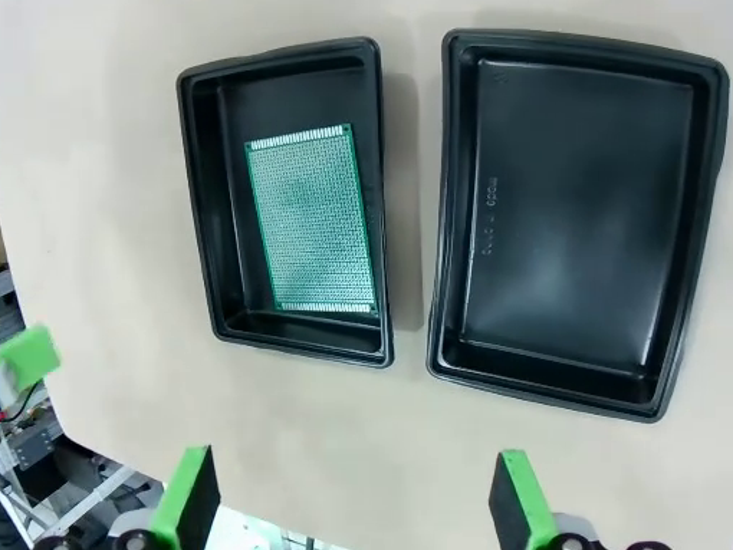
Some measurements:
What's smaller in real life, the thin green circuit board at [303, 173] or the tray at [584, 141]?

the thin green circuit board

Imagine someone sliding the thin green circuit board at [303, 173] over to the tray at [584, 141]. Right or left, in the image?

right

